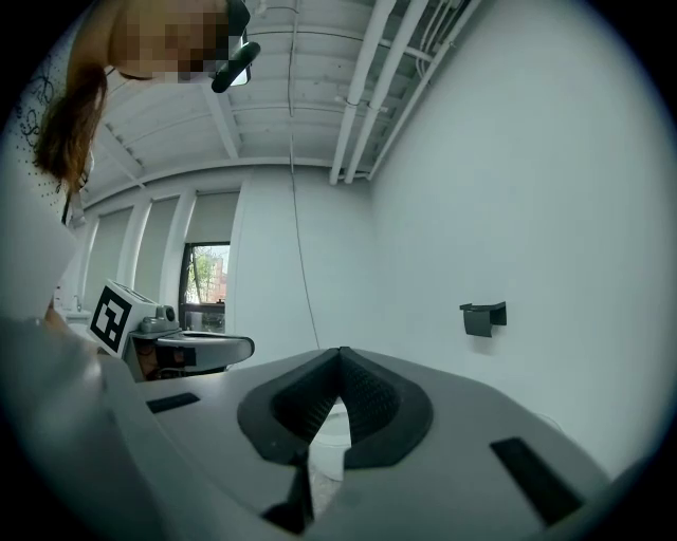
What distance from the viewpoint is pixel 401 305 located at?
122.6 cm

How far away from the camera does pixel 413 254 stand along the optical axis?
43.26 inches

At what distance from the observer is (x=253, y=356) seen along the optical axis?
1251mm

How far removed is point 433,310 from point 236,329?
159.8 cm

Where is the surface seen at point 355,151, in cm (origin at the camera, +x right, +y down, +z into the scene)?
(15.8, -111.7, 130.5)

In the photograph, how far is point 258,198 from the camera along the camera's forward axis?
1.571m

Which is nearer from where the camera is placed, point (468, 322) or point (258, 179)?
point (468, 322)

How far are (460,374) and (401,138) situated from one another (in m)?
1.770

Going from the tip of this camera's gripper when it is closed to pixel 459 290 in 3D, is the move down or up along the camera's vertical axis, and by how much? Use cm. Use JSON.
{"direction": "down", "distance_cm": 5.2}

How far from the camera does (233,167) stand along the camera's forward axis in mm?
1558

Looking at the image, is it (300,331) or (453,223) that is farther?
(300,331)

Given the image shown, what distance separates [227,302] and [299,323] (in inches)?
28.00

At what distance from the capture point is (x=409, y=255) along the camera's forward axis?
1.133 m

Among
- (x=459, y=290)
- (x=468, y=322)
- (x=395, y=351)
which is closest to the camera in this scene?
(x=468, y=322)

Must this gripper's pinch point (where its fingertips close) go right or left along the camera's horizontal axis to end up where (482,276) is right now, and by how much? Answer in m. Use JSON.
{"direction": "right", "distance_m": 0.649}

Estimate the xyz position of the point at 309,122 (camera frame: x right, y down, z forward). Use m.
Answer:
(-0.298, -1.475, 1.243)

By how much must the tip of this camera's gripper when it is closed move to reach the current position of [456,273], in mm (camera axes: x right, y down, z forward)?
(617, -34, 617)

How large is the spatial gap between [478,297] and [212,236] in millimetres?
2370

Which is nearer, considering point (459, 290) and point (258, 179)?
point (459, 290)

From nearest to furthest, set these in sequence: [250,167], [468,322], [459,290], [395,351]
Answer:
[468,322], [459,290], [395,351], [250,167]

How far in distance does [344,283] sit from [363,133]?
137.0cm

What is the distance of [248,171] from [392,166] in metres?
1.641

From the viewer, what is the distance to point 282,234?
5.034 feet

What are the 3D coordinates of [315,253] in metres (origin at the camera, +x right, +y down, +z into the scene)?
(-0.231, -0.162, 1.549)

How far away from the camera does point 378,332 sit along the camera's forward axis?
1.477 meters

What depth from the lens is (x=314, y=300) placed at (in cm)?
145.4

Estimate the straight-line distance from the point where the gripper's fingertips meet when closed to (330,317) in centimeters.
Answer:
139.5
